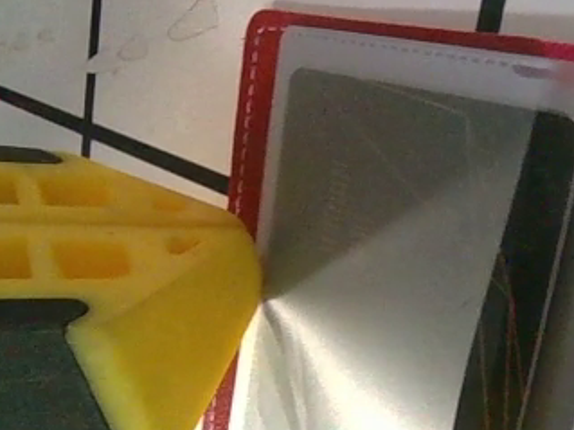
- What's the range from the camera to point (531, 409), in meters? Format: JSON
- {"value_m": 0.095}
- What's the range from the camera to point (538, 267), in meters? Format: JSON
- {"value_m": 0.092}
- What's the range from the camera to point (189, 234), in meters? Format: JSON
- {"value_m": 0.117}
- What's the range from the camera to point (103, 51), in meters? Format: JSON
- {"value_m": 0.166}
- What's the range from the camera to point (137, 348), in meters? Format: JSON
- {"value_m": 0.098}
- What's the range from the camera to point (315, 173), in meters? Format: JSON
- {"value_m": 0.122}
